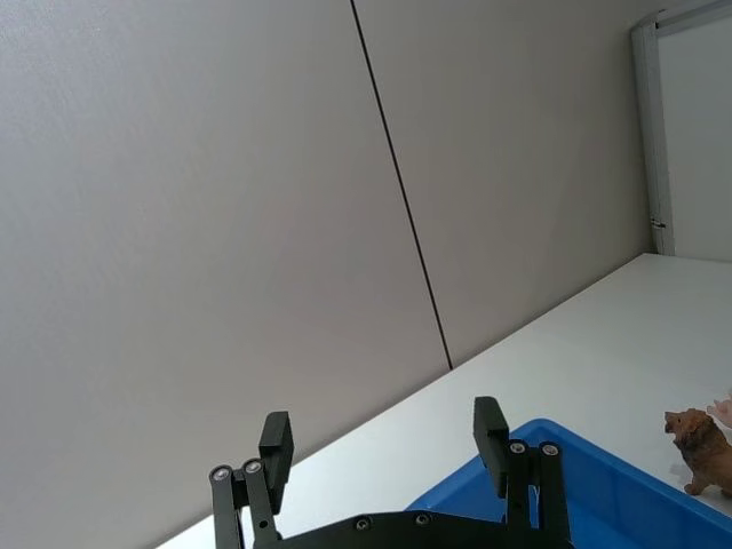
what depth is the spot at (73,468) at
1: 599 millimetres
2: 271 millimetres
3: 890 millimetres
4: 403 millimetres
4

what depth is the spot at (105,172) at
1: 157 millimetres
2: 390 millimetres
3: 248 millimetres
4: 615 millimetres
2

what depth is the spot at (316,133) at
1: 476 millimetres
2: 243 millimetres
3: 124 millimetres
1

what depth is the spot at (111,415) at
1: 207 millimetres
2: 826 millimetres
3: 1648 millimetres
4: 414 millimetres
4

what depth is the spot at (676,56) at
1: 288 millimetres
2: 621 millimetres
2

what depth is the spot at (706,460) at
1: 189 millimetres
2: 317 millimetres
3: 112 millimetres
2

Straight-line distance, the spot at (316,133) to the spot at (706,460)?
1: 220 millimetres
2: 436 millimetres
2

